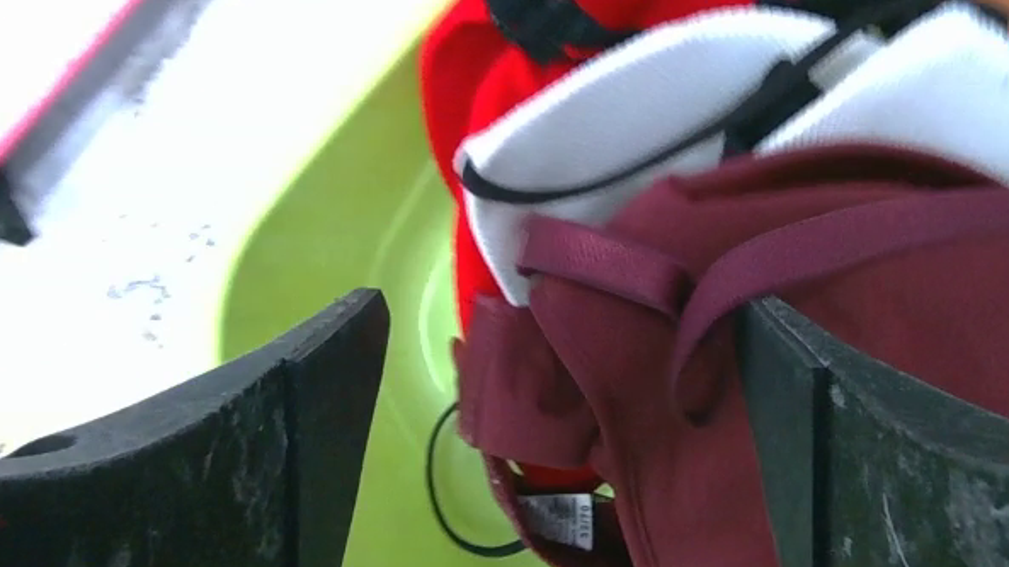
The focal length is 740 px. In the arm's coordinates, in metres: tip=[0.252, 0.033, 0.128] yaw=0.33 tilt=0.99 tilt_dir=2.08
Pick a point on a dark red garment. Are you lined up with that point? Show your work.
Dark red garment: at (928, 259)
Where the gripper would land if lowered vertically: (569, 302)
Error right in the image: about 0.072 m
Error up in the image: about 0.008 m
Image right, in the arm's axes = (cos(yaw), sin(yaw)) = (cos(0.33), sin(0.33)) = (0.946, 0.324)
Image up, in the arm's axes = (-sin(yaw), cos(yaw)) = (-0.324, 0.946)
Move = error right * image right + error up * image up = 0.072 * (0.946, 0.324) + 0.008 * (-0.324, 0.946) = (0.066, 0.031) m
Target = tip + move = (0.252, 0.033) + (0.066, 0.031) = (0.318, 0.064) m
Distance to move = sqrt(0.066^2 + 0.031^2) = 0.073 m
Lined up (within 0.02 m)? 0.073 >= 0.02, so no
